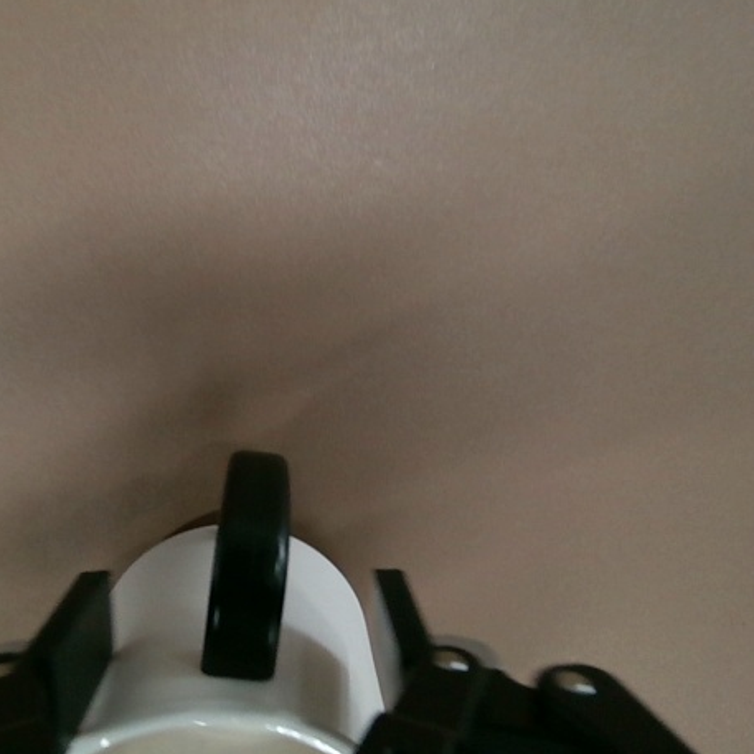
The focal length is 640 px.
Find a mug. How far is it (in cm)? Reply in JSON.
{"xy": [167, 627], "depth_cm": 14.1}
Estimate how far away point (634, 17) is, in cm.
17.0
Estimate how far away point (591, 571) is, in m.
0.21
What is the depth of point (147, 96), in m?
0.17
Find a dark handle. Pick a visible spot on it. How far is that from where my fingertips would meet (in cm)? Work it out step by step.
Where the fingertips would meet: at (242, 596), depth ≈ 16.4 cm
Dark handle: at (251, 561), depth ≈ 12.6 cm
Ahead = object depth - fingertip depth = 12.6 - 16.4 = -3.8 cm
Right of the fingertips ≈ 0.4 cm
Down from the fingertips ≈ -2.1 cm
Straight-line distance = sqrt(ahead^2 + right^2 + down^2) = sqrt((-3.8)^2 + 0.4^2 + (-2.1)^2) = 4.4 cm
